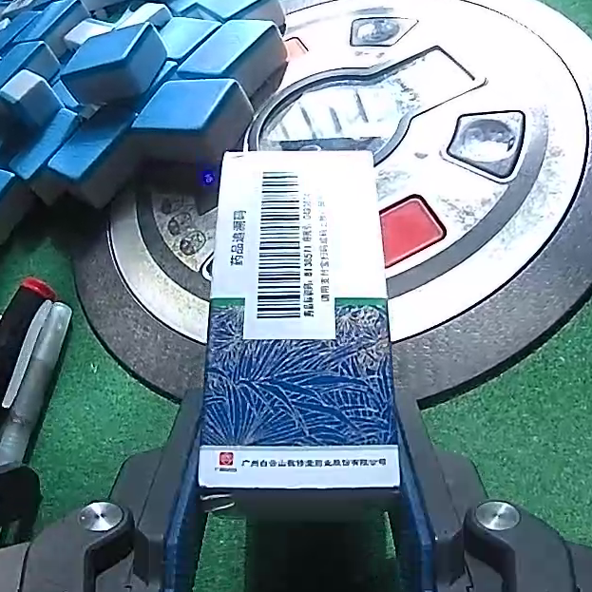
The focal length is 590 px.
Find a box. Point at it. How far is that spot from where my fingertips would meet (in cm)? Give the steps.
Where the fingertips would meet: at (295, 420), depth: about 12.9 cm
Box: at (299, 411), depth: about 9.9 cm
Forward = object depth - fingertip depth = 9.9 - 12.9 = -3.0 cm
Right of the fingertips: about 0.1 cm
Down from the fingertips: about -1.0 cm
Total distance = sqrt(forward^2 + right^2 + down^2) = sqrt((-3.0)^2 + 0.1^2 + (-1.0)^2) = 3.2 cm
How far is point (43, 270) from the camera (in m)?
0.235
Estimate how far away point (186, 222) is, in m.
0.219
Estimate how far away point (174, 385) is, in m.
0.179
